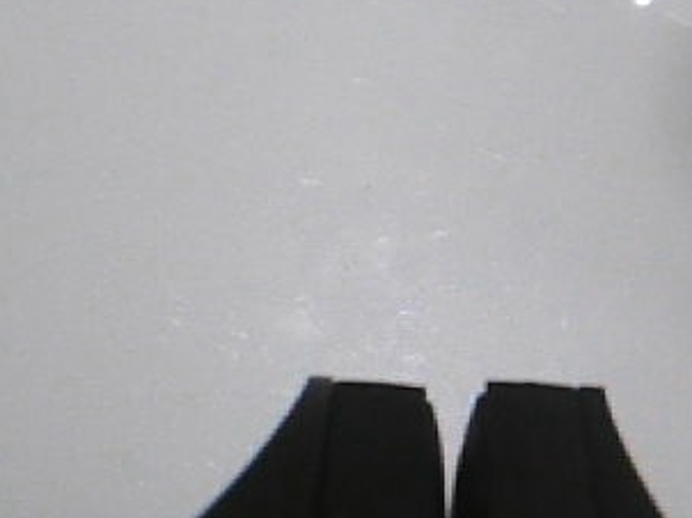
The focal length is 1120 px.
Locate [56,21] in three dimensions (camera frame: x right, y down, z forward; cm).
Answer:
(-14.5, -12.0, 58.0)

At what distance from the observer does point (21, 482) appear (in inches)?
16.12

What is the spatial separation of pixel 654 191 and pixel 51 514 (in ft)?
0.899

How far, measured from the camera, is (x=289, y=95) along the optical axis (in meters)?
0.535

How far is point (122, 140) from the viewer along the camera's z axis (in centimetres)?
51.9

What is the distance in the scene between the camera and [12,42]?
0.571 metres

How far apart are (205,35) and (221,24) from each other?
0.037ft

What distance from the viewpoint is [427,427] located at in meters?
0.107

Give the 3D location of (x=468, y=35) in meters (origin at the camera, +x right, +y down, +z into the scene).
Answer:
(0.062, -0.113, 0.559)

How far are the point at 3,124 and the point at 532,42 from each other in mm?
254

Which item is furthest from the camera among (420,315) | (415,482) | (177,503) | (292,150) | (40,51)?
(40,51)

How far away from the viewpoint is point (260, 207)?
48.8cm

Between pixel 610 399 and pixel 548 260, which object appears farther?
pixel 548 260

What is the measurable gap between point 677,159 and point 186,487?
0.255 m

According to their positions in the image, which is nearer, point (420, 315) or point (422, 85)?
point (420, 315)

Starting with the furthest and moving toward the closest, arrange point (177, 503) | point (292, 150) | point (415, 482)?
point (292, 150)
point (177, 503)
point (415, 482)

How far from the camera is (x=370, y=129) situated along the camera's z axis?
517 millimetres

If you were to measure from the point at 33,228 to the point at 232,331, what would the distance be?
0.105 meters

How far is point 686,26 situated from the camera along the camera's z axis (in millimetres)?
555

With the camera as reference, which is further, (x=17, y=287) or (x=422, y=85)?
(x=422, y=85)

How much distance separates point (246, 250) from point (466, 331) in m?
0.099

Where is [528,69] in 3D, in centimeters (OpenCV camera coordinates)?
(8.9, -9.2, 54.0)

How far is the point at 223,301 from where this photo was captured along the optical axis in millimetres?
456
